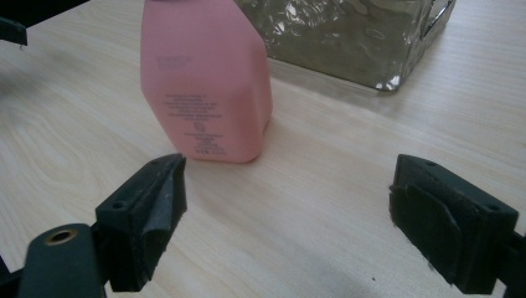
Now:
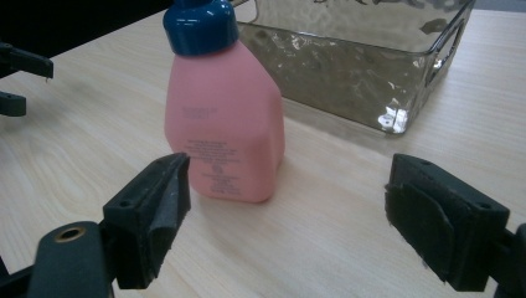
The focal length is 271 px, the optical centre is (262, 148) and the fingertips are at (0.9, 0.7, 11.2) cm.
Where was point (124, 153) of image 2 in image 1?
[108, 120]
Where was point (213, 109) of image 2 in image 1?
[190, 58]
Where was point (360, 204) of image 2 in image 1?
[350, 161]
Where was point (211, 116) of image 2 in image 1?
[188, 66]
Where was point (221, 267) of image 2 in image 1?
[206, 227]
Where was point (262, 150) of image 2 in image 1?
[244, 104]
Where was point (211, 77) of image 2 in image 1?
[185, 22]
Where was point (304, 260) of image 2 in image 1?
[291, 217]
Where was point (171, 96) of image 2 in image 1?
[145, 45]
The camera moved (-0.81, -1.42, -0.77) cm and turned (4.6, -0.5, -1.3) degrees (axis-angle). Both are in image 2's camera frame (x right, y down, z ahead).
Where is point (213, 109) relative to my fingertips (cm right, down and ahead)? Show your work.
Same point in image 1: (190, 58)
Lens distortion: small
Without the rotation = (190, 58) rotated by (-4.6, 0.5, 1.3) degrees = (196, 80)
Shift in y = 80 - 109 = -29 px
Pixels from centre = 80 - 148 = -68 px
Depth = (focal length · move down - pixels from centre · move ahead) / shift = (271 · (-1.42) - (-68) · (-0.77)) / (-29) = (-384.82 - 52.36) / (-29) = -437.18 / (-29) = 15.1 cm
Right of the camera = (x - centre x) · depth / focal length = (213 - 262) · 15.1 / 271 = -2.7 cm
Down from the camera = (y - centre y) · depth / focal length = (109 - 148) · 15.1 / 271 = -2.2 cm
From the fingertips = (right, down, depth) - fingertips = (-2.7, -2.2, 15.1) - (0.9, 0.7, 11.2) = (-3.6, -2.9, 3.9) cm
Between the fingers? no
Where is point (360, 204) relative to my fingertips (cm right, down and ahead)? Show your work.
Same point in image 1: (350, 161)
Lens distortion: small
Without the rotation = (350, 161) rotated by (-4.6, 0.5, 1.3) degrees = (353, 185)
Shift in y = 185 - 204 = -19 px
Pixels from centre = 185 - 148 = 37 px
Depth = (focal length · move down - pixels from centre · move ahead) / shift = (271 · (-1.42) - 37 · (-0.77)) / (-19) = (-384.82 - (-28.49)) / (-19) = -356.33 / (-19) = 18.8 cm
Right of the camera = (x - centre x) · depth / focal length = (360 - 262) · 18.8 / 271 = 6.8 cm
Down from the camera = (y - centre y) · depth / focal length = (204 - 148) · 18.8 / 271 = 3.9 cm
From the fingertips = (right, down, depth) - fingertips = (6.8, 3.9, 18.8) - (0.9, 0.7, 11.2) = (5.9, 3.2, 7.6) cm
Between the fingers? no
